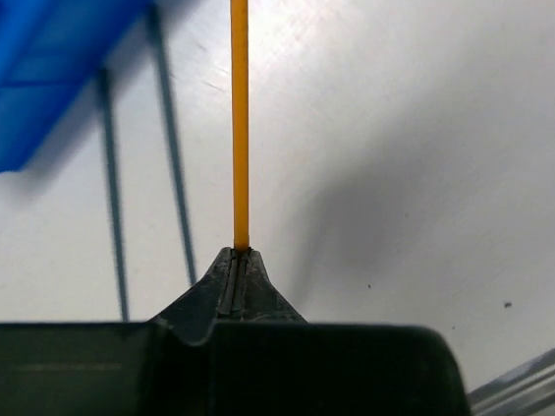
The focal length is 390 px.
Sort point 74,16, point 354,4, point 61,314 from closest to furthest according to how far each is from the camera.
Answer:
point 74,16 → point 354,4 → point 61,314

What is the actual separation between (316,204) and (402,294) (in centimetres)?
8.6

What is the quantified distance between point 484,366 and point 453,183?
0.447 feet

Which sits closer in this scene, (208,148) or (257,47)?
(257,47)

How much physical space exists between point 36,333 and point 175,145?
0.233 m

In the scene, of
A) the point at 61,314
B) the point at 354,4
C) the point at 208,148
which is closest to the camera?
the point at 354,4

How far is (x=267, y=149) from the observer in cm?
24.9

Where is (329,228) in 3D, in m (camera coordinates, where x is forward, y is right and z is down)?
(0.259, 0.034, 0.014)

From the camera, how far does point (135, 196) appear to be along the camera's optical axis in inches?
10.61

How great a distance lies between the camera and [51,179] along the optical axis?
27.3 cm

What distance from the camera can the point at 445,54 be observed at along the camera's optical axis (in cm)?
22.0

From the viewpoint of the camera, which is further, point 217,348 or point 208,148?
point 208,148

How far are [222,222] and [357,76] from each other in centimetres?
12.8

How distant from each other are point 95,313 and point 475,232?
289 mm

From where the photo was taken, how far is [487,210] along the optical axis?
24.3 centimetres

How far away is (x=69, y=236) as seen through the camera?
11.26 inches

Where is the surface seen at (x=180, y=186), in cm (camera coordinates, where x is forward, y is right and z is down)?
(26.3, -6.7, -1.5)

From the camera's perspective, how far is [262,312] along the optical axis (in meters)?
0.084

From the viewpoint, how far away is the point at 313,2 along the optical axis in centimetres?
22.0

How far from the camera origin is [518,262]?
0.819 ft

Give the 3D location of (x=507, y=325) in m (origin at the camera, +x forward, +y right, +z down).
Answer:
(0.263, 0.154, 0.078)

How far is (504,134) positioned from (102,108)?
0.820 feet

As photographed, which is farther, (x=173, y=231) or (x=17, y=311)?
(x=17, y=311)
